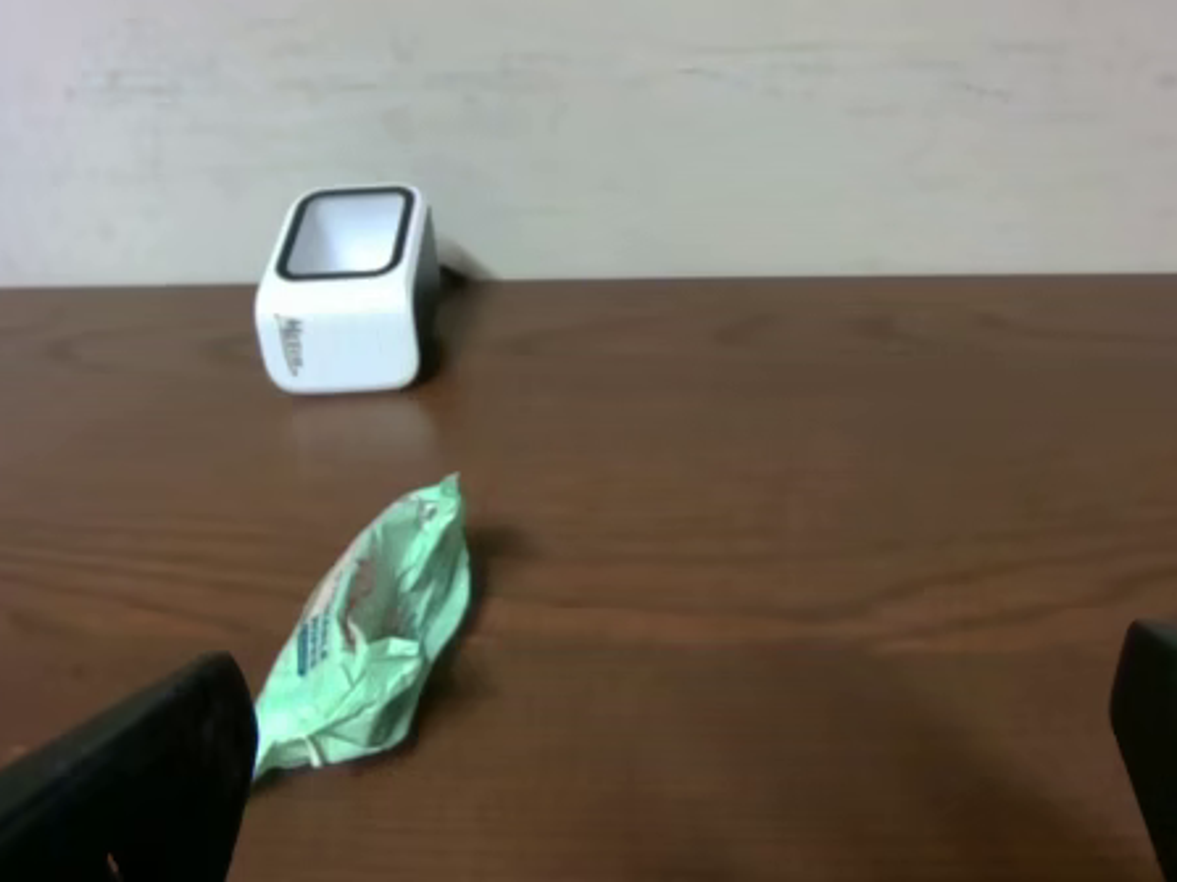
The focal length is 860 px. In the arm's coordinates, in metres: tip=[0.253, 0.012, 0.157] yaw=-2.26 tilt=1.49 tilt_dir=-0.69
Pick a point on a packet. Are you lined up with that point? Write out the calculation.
Packet: at (388, 604)
Going straight down, the gripper lands: below the picture
Error right in the picture ≈ -0.100 m
Error up in the picture ≈ 0.154 m
Picture right, in the arm's axes = (cos(yaw), sin(yaw)) = (cos(-2.26), sin(-2.26)) = (-0.636, -0.772)
Picture up, in the arm's axes = (-sin(yaw), cos(yaw)) = (0.772, -0.636)
Move = error right × picture right + error up × picture up = -0.100 × (-0.636, -0.772) + 0.154 × (0.772, -0.636) = (0.182, -0.021) m
Target = tip + move = (0.253, 0.012) + (0.182, -0.021) = (0.435, -0.009) m
Length of the move = √(0.182² + (-0.021)²) = 0.183 m
Lined up (within 0.02 m)? 0.183 ≥ 0.02, so no
